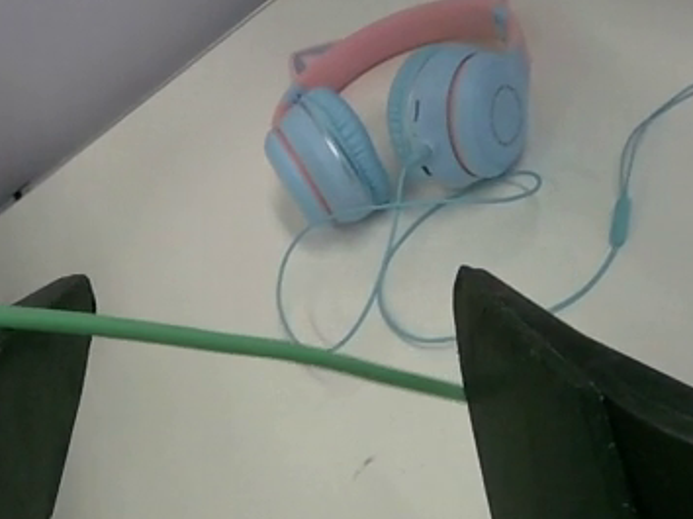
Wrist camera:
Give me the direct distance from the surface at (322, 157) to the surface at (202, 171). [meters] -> approx. 0.187 meters
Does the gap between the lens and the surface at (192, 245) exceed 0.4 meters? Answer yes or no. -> yes
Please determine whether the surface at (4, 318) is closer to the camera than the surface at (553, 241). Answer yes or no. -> yes
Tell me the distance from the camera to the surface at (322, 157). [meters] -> approx. 0.426 meters
